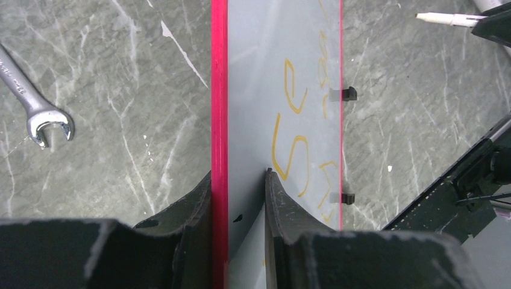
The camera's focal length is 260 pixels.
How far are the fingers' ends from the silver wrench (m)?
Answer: about 0.275 metres
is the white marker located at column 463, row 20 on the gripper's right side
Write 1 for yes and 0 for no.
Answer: 1
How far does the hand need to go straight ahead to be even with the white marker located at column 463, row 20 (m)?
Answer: about 0.152 metres
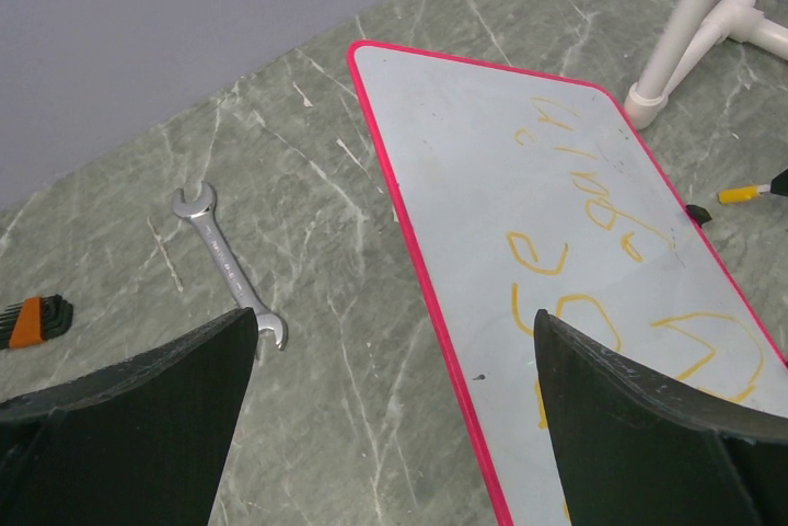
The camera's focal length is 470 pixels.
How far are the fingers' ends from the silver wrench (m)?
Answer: about 0.428 metres
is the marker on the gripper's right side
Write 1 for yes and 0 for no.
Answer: 1
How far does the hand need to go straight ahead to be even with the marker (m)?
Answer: about 0.254 metres
